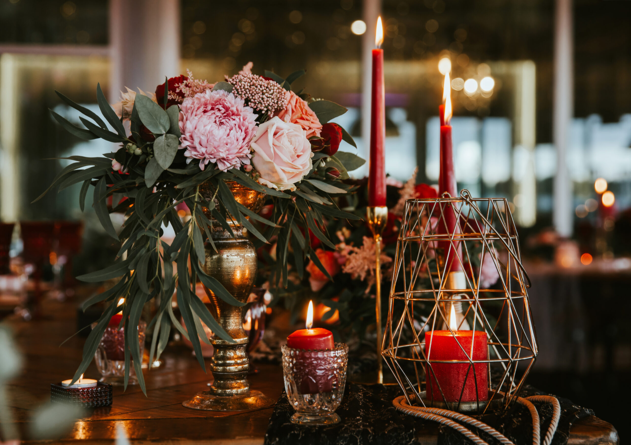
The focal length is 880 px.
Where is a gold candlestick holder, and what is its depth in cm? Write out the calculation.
Location: (377, 230)
Opposite edges: (376, 205), (380, 382)
Size in pixels = sqrt((380 - 376)^2 + (382 - 205)^2) = 177 px
True size ≈ 22.4 cm
Distance from the camera = focal length * true size / size in pixels = 880 * 22.4 / 177 = 111.4 cm
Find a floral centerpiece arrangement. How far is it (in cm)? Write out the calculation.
Location: (176, 173)
Opposite edges: (75, 375), (325, 100)
Size in pixels = sqrt((325 - 75)^2 + (375 - 100)^2) = 372 px
True size ≈ 40.6 cm
Distance from the camera = focal length * true size / size in pixels = 880 * 40.6 / 372 = 96.0 cm
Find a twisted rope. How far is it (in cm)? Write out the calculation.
Location: (481, 425)
Opposite edges: (395, 407), (558, 423)
Size in pixels = sqrt((558 - 395)^2 + (423 - 407)^2) = 164 px
True size ≈ 16.7 cm
Distance from the camera = focal length * true size / size in pixels = 880 * 16.7 / 164 = 89.6 cm
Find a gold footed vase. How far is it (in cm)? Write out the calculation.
Location: (228, 315)
Opposite edges: (228, 409), (233, 182)
Size in pixels = sqrt((233 - 228)^2 + (409 - 182)^2) = 227 px
True size ≈ 26.0 cm
Distance from the camera = focal length * true size / size in pixels = 880 * 26.0 / 227 = 100.8 cm
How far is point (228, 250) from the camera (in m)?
1.00
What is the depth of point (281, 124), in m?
0.96
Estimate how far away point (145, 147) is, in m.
0.96
